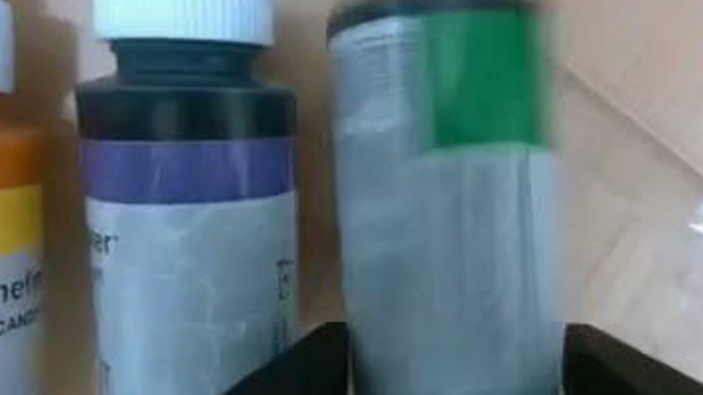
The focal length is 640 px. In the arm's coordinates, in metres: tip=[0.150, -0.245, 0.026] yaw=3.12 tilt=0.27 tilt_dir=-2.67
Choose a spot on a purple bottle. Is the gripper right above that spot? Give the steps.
Purple bottle: pixel (184, 218)
Going straight down, the gripper lands at: (454, 352)
Error right in the image ≈ -0.042 m
Error up in the image ≈ 0.025 m
Image right, in the arm's axes = (cos(yaw), sin(yaw)) = (cos(3.12), sin(3.12)) = (-1.000, 0.022)
Image up, in the arm's axes = (-sin(yaw), cos(yaw)) = (-0.022, -1.000)
Move = error right × image right + error up × image up = -0.042 × (-1.000, 0.022) + 0.025 × (-0.022, -1.000) = (0.041, -0.026) m
Goal = tip + move = (0.150, -0.245) + (0.041, -0.026) = (0.191, -0.271) m
Length of the move = √(0.041² + (-0.026)²) = 0.049 m
Lined up (within 0.02 m)? 0.049 ≥ 0.02, so no
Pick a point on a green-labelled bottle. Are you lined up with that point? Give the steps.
Green-labelled bottle: pixel (437, 236)
Going straight down, the gripper lands at: (454, 352)
Error right in the image ≈ -0.009 m
Error up in the image ≈ 0.024 m
Image right, in the arm's axes = (cos(yaw), sin(yaw)) = (cos(3.12), sin(3.12)) = (-1.000, 0.022)
Image up, in the arm's axes = (-sin(yaw), cos(yaw)) = (-0.022, -1.000)
Move = error right × image right + error up × image up = -0.009 × (-1.000, 0.022) + 0.024 × (-0.022, -1.000) = (0.008, -0.024) m
Goal = tip + move = (0.150, -0.245) + (0.008, -0.024) = (0.158, -0.269) m
Length of the move = √(0.008² + (-0.024)²) = 0.025 m
Lined up (within 0.02 m)? 0.025 ≥ 0.02, so no
